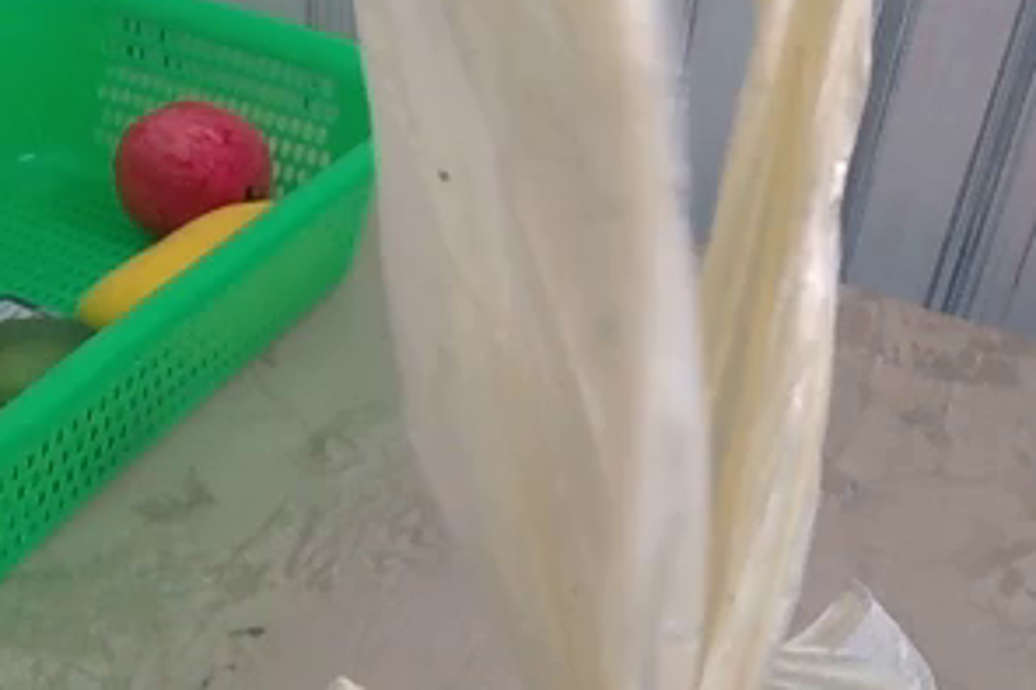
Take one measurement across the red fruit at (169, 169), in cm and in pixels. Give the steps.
True size ~ 7.1 cm
Opposite edges: (116, 189), (260, 135)
Apparent size = sqrt((260 - 116)**2 + (189 - 135)**2) = 154 px
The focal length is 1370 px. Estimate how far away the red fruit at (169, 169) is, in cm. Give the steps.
Distance = focal length * true size / apparent size = 1370 * 7.1 / 154 = 63.2 cm
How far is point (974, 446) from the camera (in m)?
0.630
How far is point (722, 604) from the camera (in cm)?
9.5
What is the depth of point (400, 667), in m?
0.471
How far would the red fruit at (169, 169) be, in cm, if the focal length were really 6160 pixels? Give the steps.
Distance = focal length * true size / apparent size = 6160 * 7.1 / 154 = 284.0 cm
